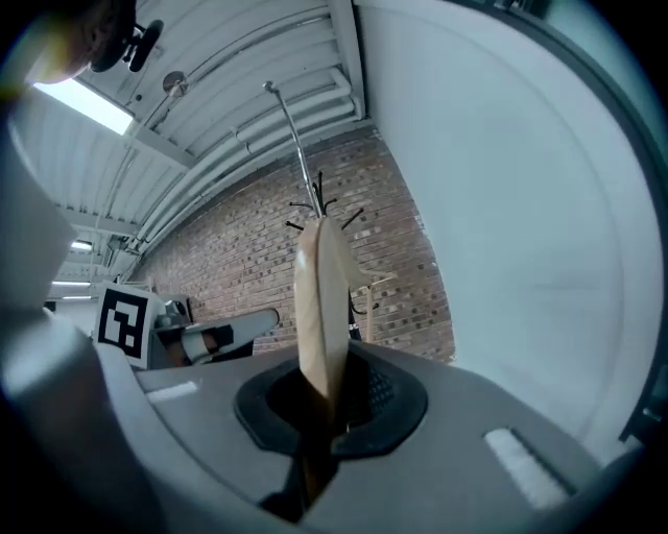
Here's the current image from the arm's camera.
Tell me if the point at <383, 136> is beyond 240 centimetres from the camera.
No

Tell me by how much the point at <199, 278> is farther from the camera than the point at <353, 223>. (in centimetres) Don't use digits.
Thirty centimetres

Which is nearer in depth, the point at <470, 272> or the point at <350, 224>?
The point at <470, 272>

Give me the range from the camera to the point at <207, 309>. (in centimetres) Don't use digits.
One hundred forty-three centimetres

What's the depth to the point at <438, 297>? (in centimetres) Don't use digits.
One hundred one centimetres

How far from the point at <353, 223> is the point at <199, 278>? (in centimetres) Don't use digits.
One hundred seventy-nine centimetres

